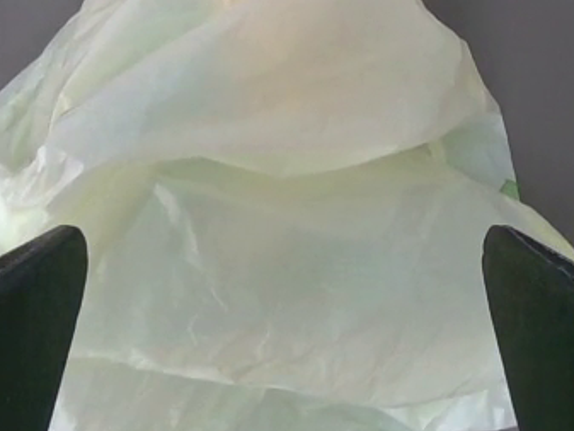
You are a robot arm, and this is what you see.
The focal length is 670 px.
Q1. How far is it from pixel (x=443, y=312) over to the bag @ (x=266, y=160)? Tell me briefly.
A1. It's about 9.3 centimetres.

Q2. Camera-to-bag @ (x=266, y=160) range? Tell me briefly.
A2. The camera is 22.7 centimetres from the bag @ (x=266, y=160).

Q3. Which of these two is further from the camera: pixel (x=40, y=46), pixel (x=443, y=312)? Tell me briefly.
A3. Pixel (x=40, y=46) lies farther out.

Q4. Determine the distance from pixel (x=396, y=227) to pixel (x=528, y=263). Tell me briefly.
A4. Somewhere around 13.4 centimetres.

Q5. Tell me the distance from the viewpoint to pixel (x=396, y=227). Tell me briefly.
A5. 25.7 centimetres from the camera.

